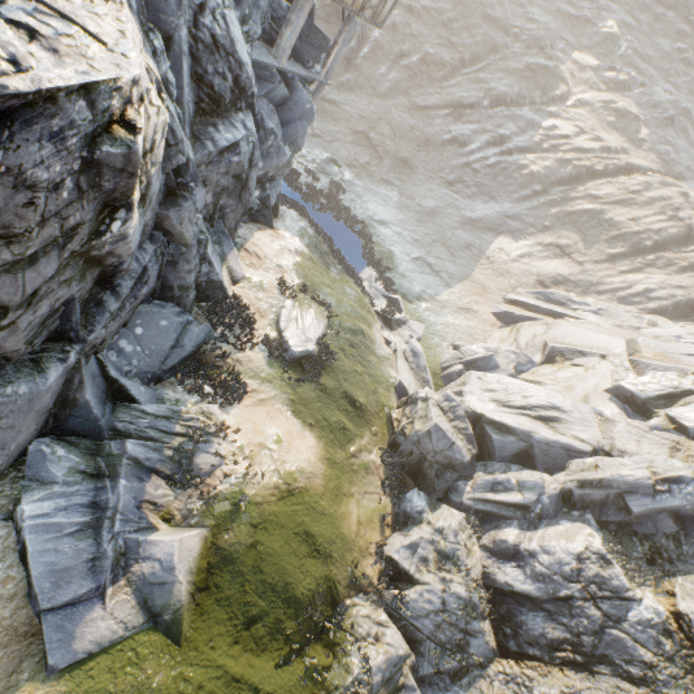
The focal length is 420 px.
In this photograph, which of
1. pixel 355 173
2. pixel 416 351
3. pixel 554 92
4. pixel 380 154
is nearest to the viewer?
pixel 416 351

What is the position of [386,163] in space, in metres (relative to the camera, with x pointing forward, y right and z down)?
(34.12, 3.21, -15.06)

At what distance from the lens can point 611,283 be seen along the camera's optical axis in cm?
3361

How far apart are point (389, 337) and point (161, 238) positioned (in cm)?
1397

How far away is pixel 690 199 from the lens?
41859mm

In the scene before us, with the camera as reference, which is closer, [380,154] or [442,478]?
[442,478]

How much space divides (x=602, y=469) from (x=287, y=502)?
36.6 ft

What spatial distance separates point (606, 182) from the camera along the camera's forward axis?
40.5 meters

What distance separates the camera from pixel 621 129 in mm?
48160

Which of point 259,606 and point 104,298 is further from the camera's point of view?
point 259,606

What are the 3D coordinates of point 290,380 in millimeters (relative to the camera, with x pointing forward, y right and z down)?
(14710, -2021, 1176)

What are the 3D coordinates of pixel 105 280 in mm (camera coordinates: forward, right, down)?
(8086, -4741, -1313)

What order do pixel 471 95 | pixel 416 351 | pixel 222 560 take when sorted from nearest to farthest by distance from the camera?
pixel 222 560 → pixel 416 351 → pixel 471 95

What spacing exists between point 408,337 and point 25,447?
1824 centimetres

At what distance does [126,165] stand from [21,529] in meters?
6.64

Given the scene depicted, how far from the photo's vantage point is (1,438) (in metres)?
6.69

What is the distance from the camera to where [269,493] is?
36.1 ft

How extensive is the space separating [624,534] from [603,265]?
90.9ft

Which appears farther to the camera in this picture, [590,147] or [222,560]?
[590,147]

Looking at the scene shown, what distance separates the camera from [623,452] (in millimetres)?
16433

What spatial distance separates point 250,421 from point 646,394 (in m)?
17.6

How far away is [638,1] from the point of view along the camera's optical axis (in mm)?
66787

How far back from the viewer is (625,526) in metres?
14.0
